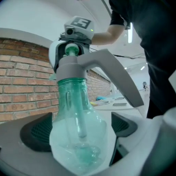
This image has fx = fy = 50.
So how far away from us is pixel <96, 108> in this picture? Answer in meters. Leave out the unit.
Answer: 0.606
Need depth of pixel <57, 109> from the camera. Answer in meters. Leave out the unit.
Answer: 0.398
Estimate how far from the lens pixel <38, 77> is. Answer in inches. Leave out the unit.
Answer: 12.0
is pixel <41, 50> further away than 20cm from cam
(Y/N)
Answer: Y
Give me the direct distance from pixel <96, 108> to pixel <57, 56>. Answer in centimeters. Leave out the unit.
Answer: 62.4
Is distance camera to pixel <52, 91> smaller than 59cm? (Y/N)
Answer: Y
